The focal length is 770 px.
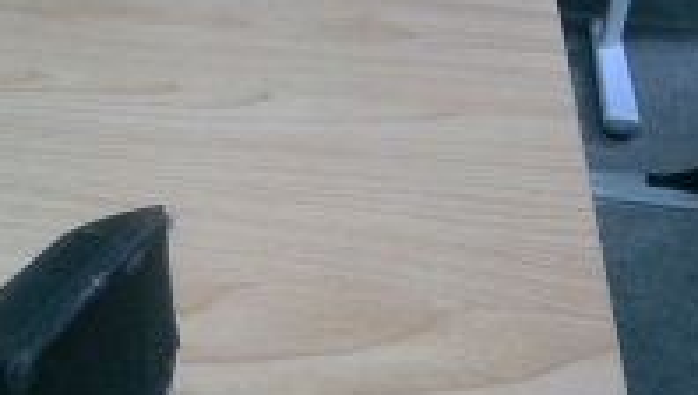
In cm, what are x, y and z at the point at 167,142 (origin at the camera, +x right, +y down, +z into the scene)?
(-5.6, -1.7, 24.3)

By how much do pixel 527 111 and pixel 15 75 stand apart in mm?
180

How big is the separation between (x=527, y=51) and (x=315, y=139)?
0.359 feet

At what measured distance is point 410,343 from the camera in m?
0.176

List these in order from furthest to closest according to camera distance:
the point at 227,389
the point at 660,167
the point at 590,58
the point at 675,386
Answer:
the point at 590,58 → the point at 660,167 → the point at 675,386 → the point at 227,389

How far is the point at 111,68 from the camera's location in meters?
0.284

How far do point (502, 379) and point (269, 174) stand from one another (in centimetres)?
9.8

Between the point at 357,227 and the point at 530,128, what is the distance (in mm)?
81

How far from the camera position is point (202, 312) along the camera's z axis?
183mm

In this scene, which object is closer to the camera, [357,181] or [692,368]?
[357,181]

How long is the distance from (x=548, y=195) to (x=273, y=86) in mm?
107

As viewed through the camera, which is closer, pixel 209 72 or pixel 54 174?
pixel 54 174

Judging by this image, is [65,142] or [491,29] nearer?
[65,142]

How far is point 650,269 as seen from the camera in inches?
42.85

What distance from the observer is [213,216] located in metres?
0.213

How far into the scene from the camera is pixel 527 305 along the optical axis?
0.613 ft

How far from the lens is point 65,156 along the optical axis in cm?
23.6

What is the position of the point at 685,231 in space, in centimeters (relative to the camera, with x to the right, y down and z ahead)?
(52.8, 5.2, 116.7)

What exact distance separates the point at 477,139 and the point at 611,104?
1237 mm

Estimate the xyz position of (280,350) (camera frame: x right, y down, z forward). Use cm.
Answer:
(-1.5, 3.5, 17.3)

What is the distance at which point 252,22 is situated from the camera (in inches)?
12.62

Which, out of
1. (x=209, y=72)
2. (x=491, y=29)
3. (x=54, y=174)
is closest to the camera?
(x=54, y=174)

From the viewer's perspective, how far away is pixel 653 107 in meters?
1.475
